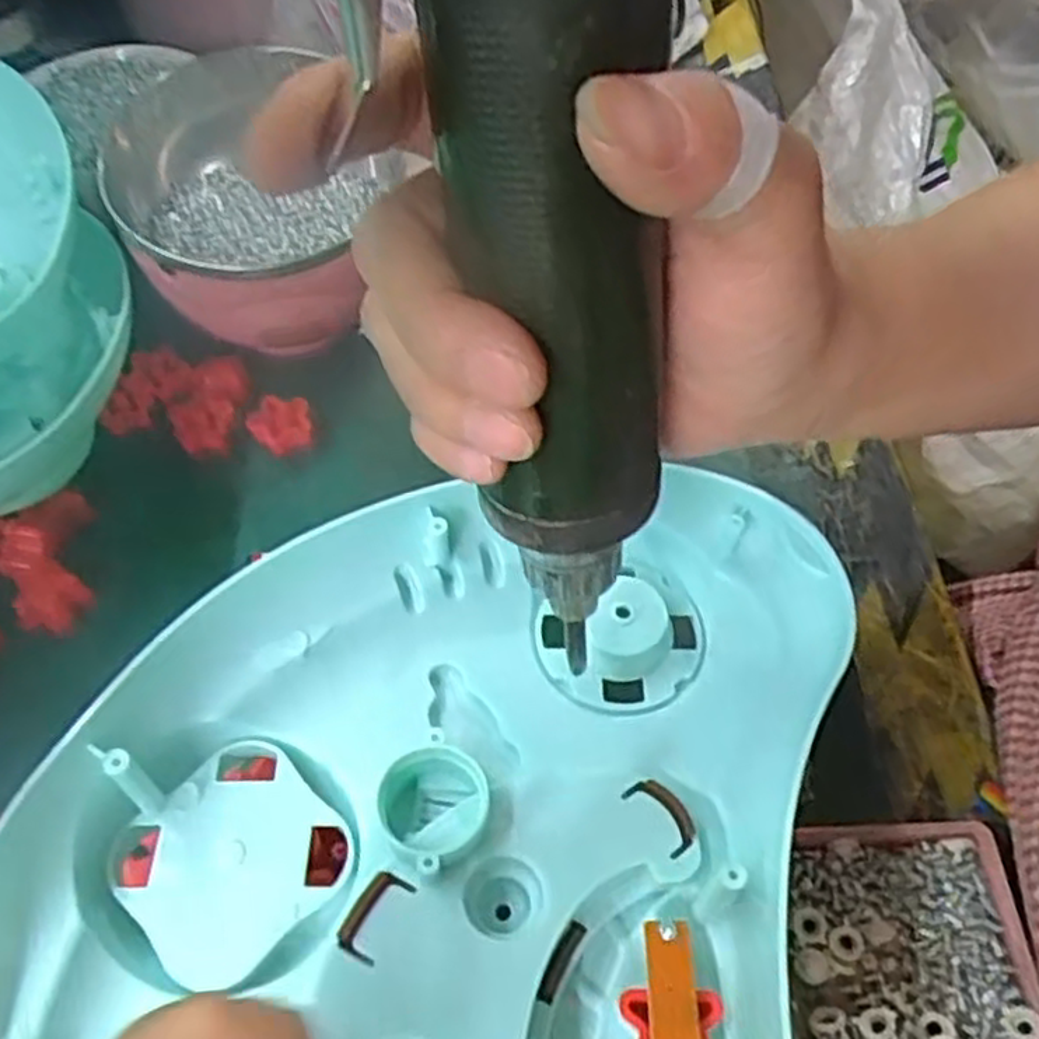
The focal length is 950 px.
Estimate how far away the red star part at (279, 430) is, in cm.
40.4
